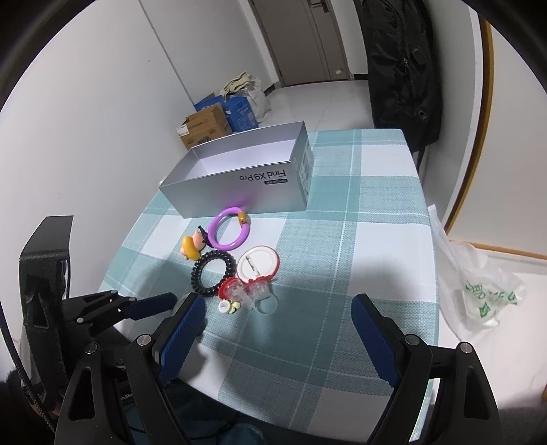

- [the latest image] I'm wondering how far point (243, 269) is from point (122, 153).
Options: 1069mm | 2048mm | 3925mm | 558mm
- 1069mm
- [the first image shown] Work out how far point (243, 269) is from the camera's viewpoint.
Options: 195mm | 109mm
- 195mm
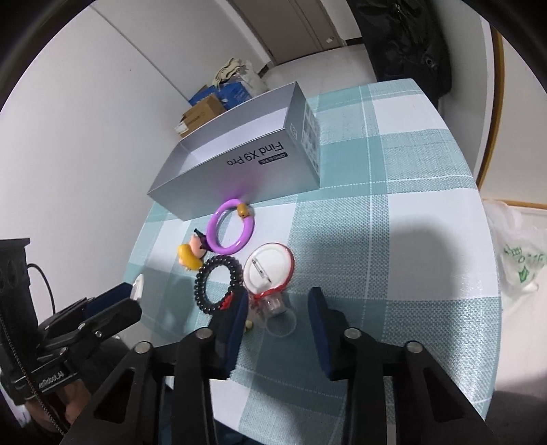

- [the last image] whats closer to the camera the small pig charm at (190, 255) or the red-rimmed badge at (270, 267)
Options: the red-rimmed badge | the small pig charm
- the red-rimmed badge
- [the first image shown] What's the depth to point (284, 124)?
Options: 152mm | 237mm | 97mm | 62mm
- 237mm
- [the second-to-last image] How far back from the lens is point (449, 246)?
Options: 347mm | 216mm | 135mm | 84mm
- 347mm
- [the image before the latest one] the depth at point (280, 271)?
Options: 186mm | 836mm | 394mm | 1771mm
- 186mm
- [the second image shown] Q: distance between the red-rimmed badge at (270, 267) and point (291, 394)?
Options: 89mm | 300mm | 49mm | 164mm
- 89mm
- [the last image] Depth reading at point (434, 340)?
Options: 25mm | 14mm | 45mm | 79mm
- 79mm
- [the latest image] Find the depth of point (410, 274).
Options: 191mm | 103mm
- 103mm
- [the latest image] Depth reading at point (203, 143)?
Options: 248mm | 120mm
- 248mm
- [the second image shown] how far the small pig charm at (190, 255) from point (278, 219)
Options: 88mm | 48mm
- 88mm
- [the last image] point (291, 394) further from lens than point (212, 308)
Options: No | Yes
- No
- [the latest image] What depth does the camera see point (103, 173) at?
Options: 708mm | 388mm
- 708mm
